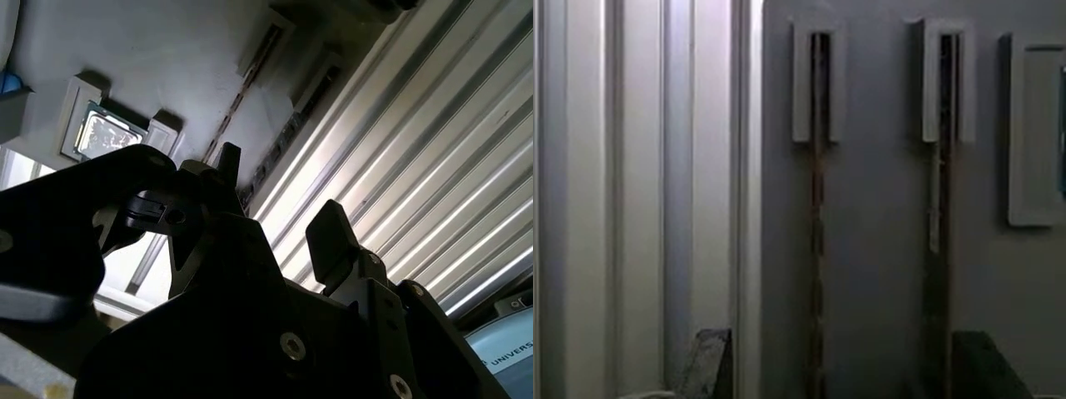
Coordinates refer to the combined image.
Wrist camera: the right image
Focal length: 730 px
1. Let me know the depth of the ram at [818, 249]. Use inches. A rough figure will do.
9
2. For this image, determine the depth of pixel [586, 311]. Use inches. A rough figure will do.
9
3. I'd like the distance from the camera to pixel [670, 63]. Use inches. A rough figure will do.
9
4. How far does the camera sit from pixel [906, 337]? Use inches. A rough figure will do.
9
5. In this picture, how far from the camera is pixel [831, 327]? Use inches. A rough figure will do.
9
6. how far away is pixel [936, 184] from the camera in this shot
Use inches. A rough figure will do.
8
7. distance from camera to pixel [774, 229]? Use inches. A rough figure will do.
9
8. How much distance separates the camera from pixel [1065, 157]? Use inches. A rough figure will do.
8
